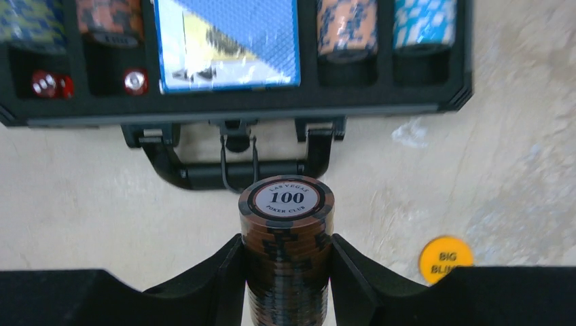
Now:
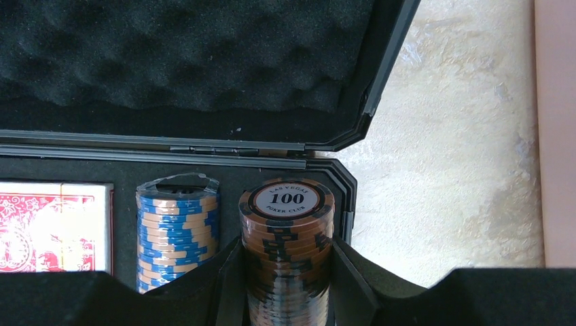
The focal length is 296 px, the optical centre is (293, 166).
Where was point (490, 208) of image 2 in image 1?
out of view
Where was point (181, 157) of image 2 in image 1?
out of view
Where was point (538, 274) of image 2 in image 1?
on the gripper
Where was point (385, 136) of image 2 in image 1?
out of view
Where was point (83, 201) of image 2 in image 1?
out of view
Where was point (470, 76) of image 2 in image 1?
out of view
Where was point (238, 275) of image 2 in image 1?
on the gripper
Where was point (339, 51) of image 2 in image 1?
out of view
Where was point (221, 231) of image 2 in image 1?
out of view
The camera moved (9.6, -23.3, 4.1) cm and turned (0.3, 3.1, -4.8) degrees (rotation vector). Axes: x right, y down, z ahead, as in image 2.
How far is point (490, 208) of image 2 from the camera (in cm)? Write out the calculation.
In image 1: out of view, so can't triangulate
Depth by eye ≈ 21.3 cm
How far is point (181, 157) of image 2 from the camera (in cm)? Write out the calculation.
In image 1: out of view, so can't triangulate
Depth by eye ≈ 14.3 cm
